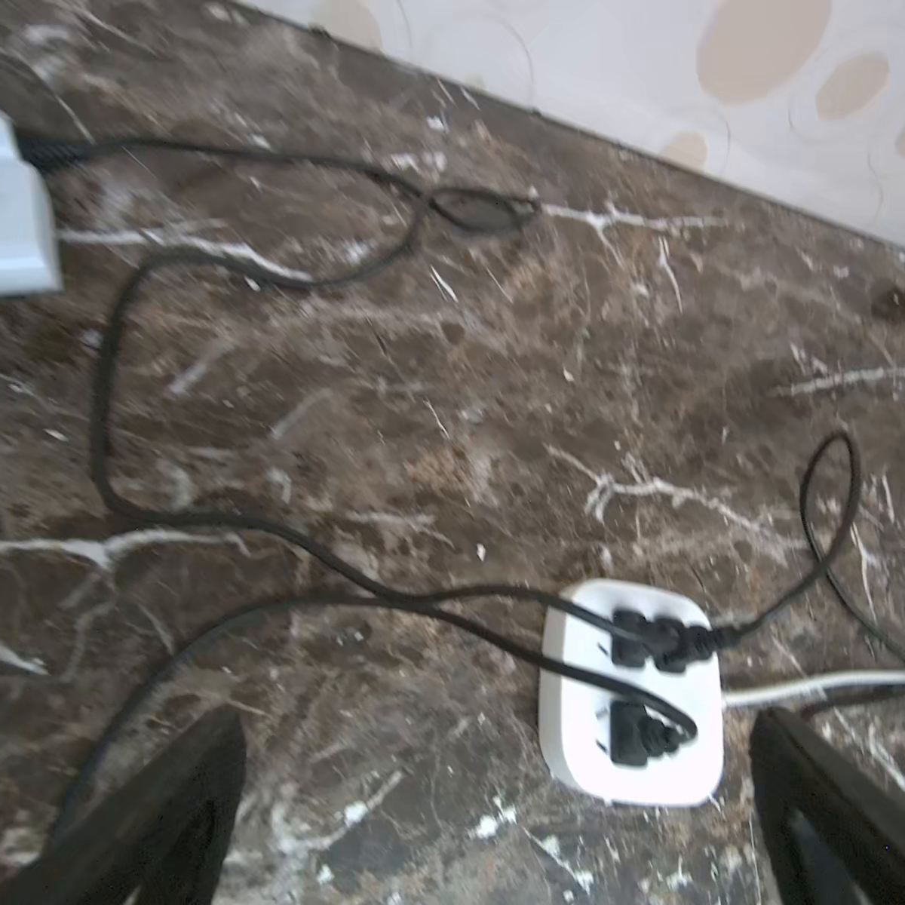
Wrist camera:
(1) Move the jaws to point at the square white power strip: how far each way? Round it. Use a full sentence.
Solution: The alignment correction needed for the square white power strip in the tool frame is 4 inches to the right and 6 inches down.
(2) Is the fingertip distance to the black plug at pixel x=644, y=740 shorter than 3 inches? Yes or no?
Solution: No.
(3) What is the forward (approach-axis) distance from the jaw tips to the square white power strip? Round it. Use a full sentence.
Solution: For the fingertips to be even with the square white power strip, the arm must advance 4 inches.
